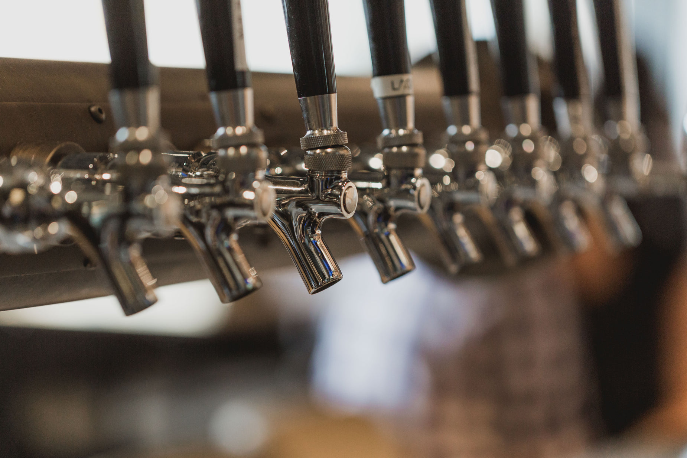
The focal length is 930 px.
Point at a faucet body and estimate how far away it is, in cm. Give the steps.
Position in the image: (310, 219)
Edge pixels: (311, 294), (312, 171)
Span in pixels = √((312 - 311)² + (294 - 171)²) = 123 px
Real span ≈ 7.2 cm
Distance from the camera = focal length × real span / span in pixels = 930 × 7.2 / 123 = 54.4 cm
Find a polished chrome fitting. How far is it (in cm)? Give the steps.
Position in the image: (222, 214)
Edge pixels: (215, 152), (233, 300)
Span in pixels = √((233 - 215)² + (300 - 152)²) = 149 px
Real span ≈ 8.4 cm
Distance from the camera = focal length × real span / span in pixels = 930 × 8.4 / 149 = 52.4 cm
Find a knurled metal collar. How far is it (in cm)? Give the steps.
Position in the image: (237, 137)
Edge pixels: (210, 139), (264, 134)
Span in pixels = √((264 - 210)² + (139 - 134)²) = 54 px
Real span ≈ 2.9 cm
Distance from the camera = focal length × real span / span in pixels = 930 × 2.9 / 54 = 49.9 cm
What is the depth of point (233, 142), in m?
0.51
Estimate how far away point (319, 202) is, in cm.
54.2
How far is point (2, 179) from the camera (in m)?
0.47
